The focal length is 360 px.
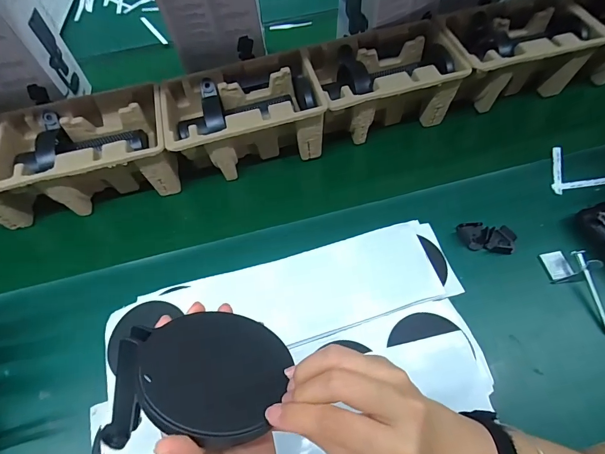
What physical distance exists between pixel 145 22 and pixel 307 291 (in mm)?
754

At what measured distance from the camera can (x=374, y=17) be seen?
1.912 feet

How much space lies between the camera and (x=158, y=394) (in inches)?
7.93

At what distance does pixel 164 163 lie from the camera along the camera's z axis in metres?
0.498

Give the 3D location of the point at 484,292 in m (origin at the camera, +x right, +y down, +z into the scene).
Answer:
(0.235, 0.084, 0.458)

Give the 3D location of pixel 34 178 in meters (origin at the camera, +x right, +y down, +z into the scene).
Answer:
(-0.342, -0.062, 0.453)

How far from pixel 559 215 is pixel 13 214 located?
30.51 inches

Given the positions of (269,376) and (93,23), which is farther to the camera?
(93,23)

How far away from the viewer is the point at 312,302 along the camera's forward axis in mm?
440

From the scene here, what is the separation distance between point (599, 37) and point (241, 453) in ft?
2.467

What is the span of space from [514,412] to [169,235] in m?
0.573

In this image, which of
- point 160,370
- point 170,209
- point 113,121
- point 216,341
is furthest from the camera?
point 170,209

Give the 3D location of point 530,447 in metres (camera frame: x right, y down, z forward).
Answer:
(0.184, 0.178, 0.287)

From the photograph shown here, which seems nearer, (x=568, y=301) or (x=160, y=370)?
(x=160, y=370)

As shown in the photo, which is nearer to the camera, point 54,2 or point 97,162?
point 97,162

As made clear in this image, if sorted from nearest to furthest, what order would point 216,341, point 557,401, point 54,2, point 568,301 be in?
point 216,341 < point 557,401 < point 568,301 < point 54,2

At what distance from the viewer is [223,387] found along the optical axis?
22.0 cm

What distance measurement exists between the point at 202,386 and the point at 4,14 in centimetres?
59.9

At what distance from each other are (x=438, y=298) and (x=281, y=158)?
0.332 meters

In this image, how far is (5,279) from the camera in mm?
570

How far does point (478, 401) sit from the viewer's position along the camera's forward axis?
37.1cm

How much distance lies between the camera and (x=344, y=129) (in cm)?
58.6

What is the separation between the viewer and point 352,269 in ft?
1.484
